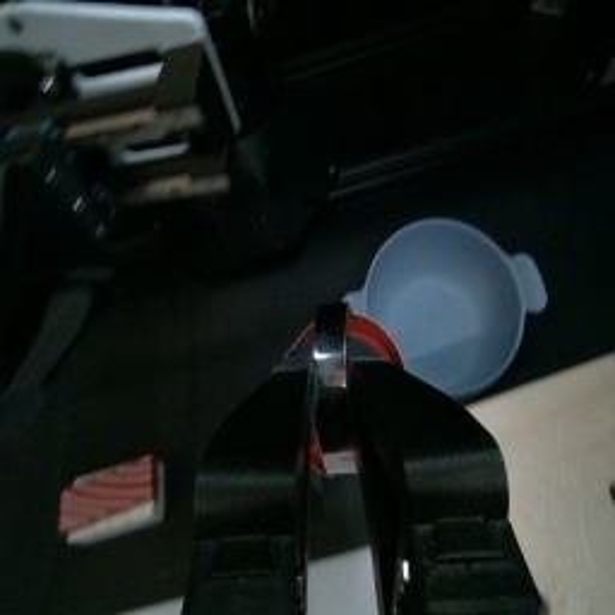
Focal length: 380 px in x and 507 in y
- distance from the surface at column 493, row 532 to the surface at column 421, row 464: 0.016 meters
- the surface at column 215, row 496 depth value: 0.071 meters
- range to the surface at column 431, row 541: 0.069 meters
- point-to-point distance the surface at column 438, row 532–the surface at column 215, row 496: 0.042 meters
- depth of the surface at column 219, row 553: 0.069 meters
